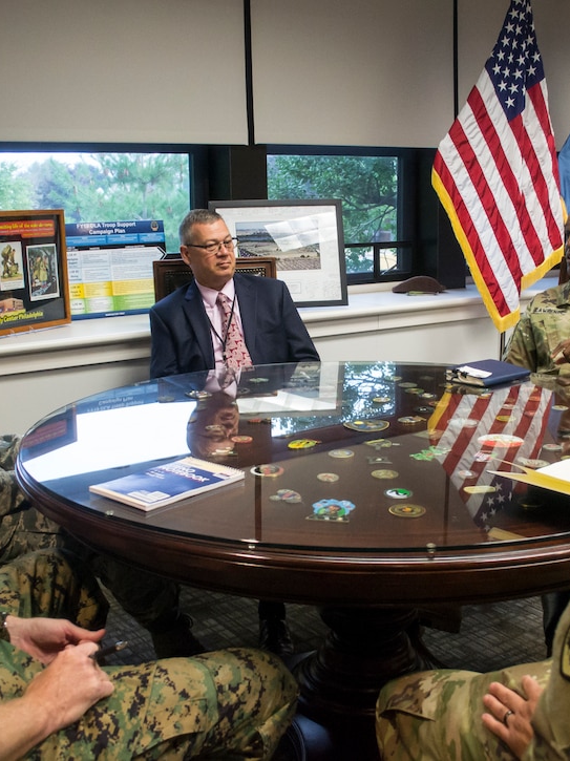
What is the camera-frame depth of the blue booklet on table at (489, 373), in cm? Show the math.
Opposite edges: (448, 372), (531, 372)
True span across the line of sight ≈ 24.4 cm
Apparent span = 531 − 448 = 83 px
Focal length ≈ 890 px
Depth = focal length × true span ÷ apparent span = 890 × 24.4 ÷ 83 = 261.6 cm
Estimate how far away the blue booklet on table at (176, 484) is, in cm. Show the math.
Opposite edges: (89, 488), (244, 474)
True span across the line of sight ≈ 29.2 cm
Apparent span = √((244 − 89)² + (488 − 474)²) = 156 px
Depth = focal length × true span ÷ apparent span = 890 × 29.2 ÷ 156 = 166.6 cm
